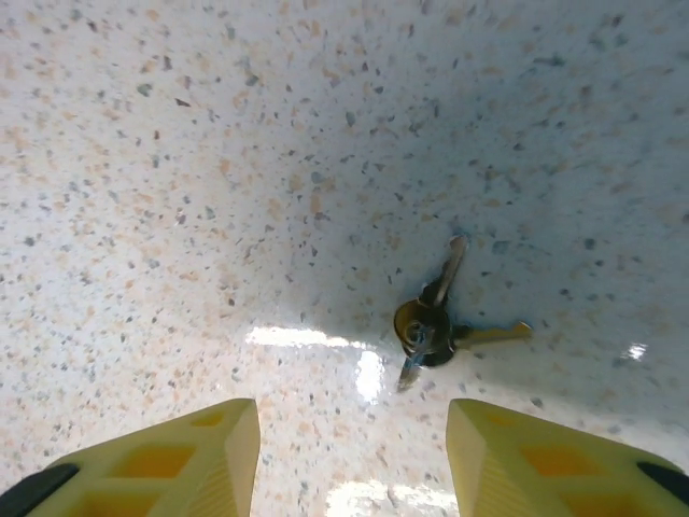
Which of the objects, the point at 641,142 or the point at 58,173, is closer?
the point at 641,142

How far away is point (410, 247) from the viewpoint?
0.100 m

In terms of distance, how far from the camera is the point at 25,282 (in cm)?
14.4

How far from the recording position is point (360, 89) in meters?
0.094

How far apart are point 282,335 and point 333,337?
0.015 metres

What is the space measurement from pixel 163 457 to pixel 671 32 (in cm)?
11.7

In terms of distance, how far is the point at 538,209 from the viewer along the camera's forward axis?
89 mm

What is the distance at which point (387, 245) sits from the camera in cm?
10.2

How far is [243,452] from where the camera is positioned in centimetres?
8.2

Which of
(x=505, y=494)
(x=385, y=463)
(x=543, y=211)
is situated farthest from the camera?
(x=385, y=463)

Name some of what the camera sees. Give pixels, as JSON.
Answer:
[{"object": "small ring", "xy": [415, 323]}]

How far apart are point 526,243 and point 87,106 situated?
121 millimetres

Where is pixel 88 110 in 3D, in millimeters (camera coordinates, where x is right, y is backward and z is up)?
(-72, -117, 43)

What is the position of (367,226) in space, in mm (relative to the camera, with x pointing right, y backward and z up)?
(5, -102, 9)

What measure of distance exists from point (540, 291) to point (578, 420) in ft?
0.110

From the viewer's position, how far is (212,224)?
11.5 centimetres

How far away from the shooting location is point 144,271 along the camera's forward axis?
127mm

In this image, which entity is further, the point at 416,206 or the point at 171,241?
the point at 171,241
